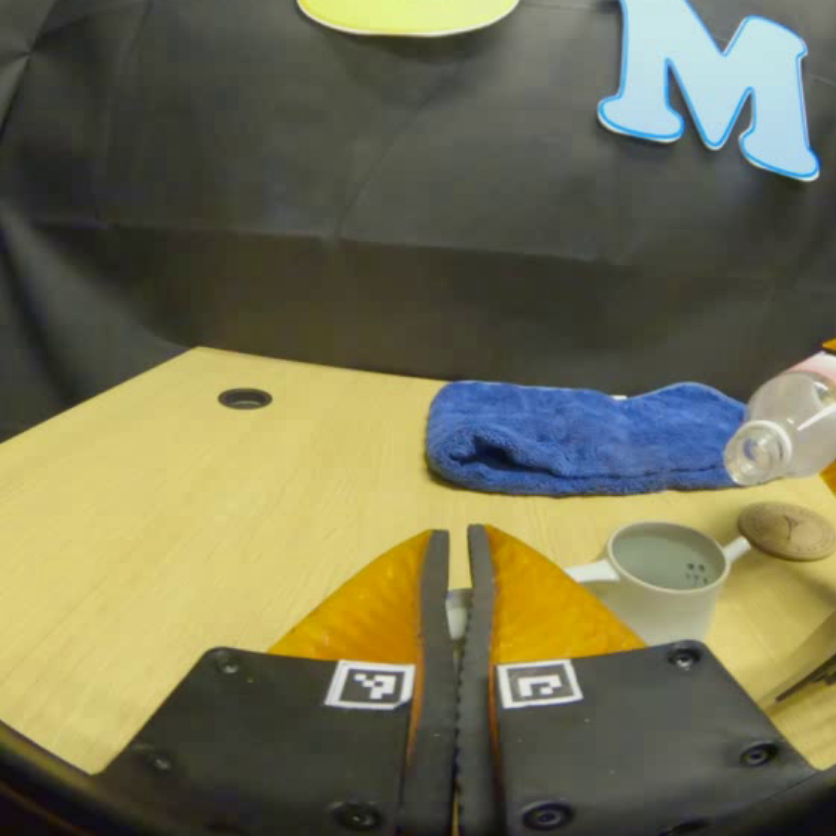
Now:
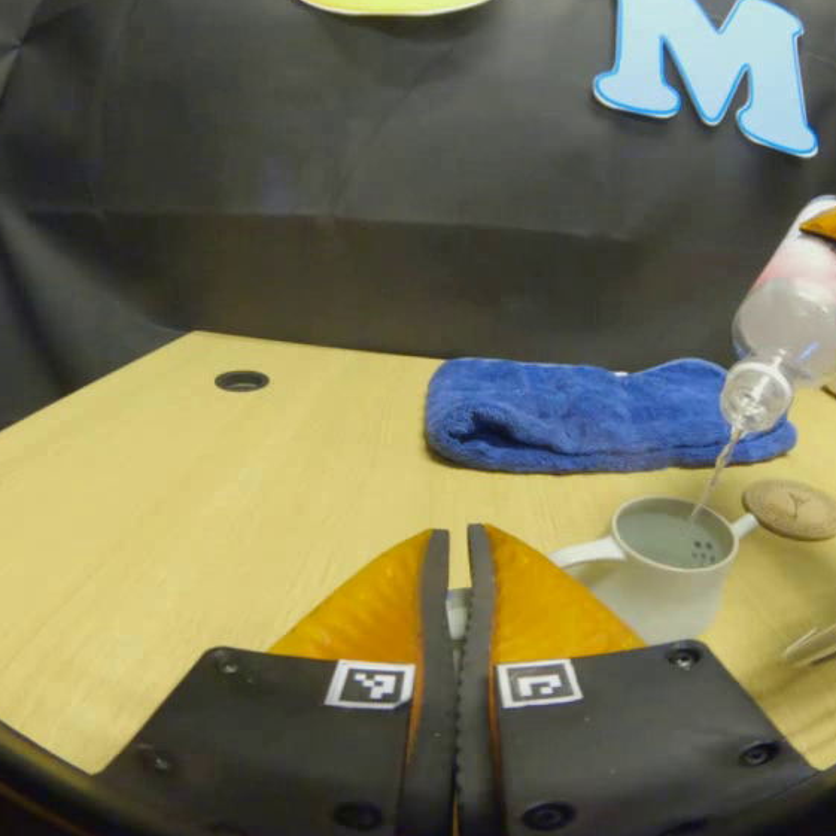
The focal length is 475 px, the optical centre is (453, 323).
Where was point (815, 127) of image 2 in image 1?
[817, 150]
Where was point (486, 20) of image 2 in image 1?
[493, 41]
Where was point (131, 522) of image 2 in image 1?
[134, 536]
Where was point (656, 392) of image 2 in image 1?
[654, 416]
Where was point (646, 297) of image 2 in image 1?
[646, 320]
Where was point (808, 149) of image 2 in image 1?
[810, 173]
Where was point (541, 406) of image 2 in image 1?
[541, 429]
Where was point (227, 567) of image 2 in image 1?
[229, 583]
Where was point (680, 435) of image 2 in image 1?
[677, 459]
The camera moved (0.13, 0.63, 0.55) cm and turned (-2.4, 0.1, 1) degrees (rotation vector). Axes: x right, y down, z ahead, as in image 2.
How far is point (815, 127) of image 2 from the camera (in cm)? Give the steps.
Same point in image 1: (817, 150)
Lens distortion: too large to triangulate
Depth by eye ≈ 52.4 cm
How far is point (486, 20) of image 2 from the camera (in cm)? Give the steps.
Same point in image 1: (493, 41)
Lens distortion: too large to triangulate
Depth by eye ≈ 50.3 cm
